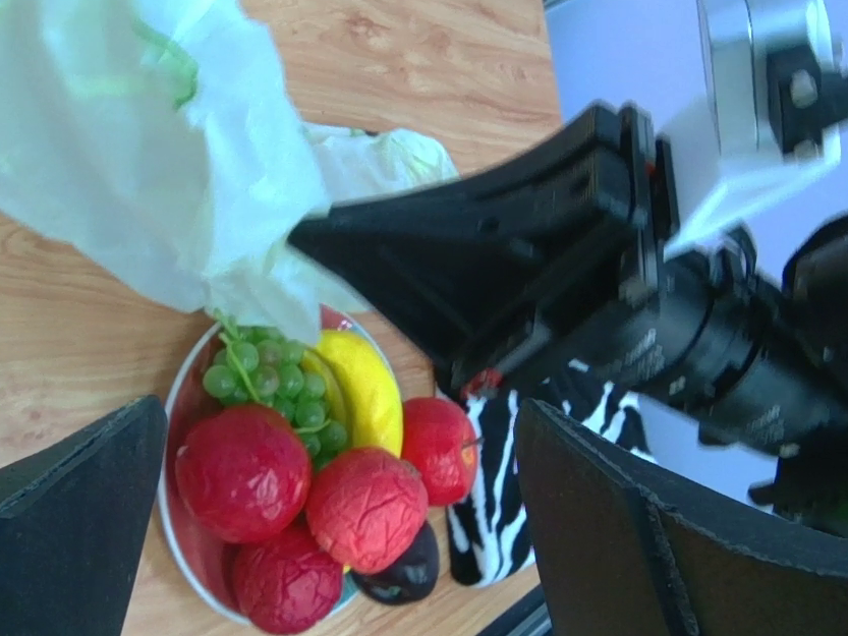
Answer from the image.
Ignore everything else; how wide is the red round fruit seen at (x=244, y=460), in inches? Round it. 3 inches
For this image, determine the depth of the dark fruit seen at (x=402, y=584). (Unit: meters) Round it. 0.43 meters
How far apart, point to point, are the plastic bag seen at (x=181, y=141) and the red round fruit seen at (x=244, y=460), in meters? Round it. 0.18 meters
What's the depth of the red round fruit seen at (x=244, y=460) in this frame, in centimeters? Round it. 35 centimeters
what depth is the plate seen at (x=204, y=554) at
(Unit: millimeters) 386 millimeters
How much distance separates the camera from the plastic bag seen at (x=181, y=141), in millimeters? 214 millimeters
